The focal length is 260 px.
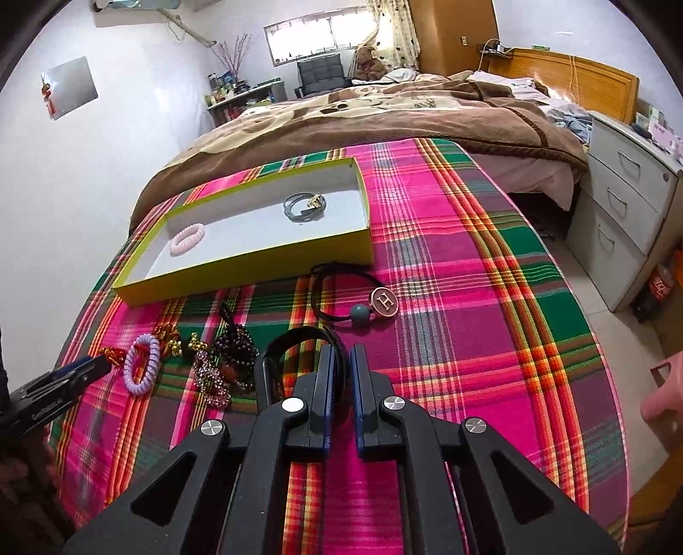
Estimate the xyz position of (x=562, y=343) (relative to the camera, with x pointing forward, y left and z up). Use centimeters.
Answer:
(11.8, -14.1, -3.6)

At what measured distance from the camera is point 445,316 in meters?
0.155

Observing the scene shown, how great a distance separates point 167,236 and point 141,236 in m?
0.116

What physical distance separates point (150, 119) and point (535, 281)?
91.40 inches

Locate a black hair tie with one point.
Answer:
(342, 295)

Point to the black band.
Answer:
[299,337]

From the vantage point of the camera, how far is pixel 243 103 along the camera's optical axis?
6.940 feet

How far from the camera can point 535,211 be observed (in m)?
0.914

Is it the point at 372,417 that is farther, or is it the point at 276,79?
the point at 276,79

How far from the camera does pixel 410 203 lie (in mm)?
246

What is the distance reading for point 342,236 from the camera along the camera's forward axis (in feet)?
0.579

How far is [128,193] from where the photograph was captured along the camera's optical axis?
123.0cm

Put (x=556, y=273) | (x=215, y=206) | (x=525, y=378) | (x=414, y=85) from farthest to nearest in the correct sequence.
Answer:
1. (x=414, y=85)
2. (x=215, y=206)
3. (x=556, y=273)
4. (x=525, y=378)

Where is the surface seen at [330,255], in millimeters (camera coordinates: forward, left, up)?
(188, 7, 23)

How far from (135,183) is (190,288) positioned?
5.858 feet

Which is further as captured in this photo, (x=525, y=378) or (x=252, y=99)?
(x=252, y=99)

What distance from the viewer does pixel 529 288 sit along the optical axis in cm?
15.1

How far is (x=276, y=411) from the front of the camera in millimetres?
73

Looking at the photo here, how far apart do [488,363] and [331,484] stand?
107 mm

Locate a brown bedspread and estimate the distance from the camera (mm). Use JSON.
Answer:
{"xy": [384, 111], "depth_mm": 780}
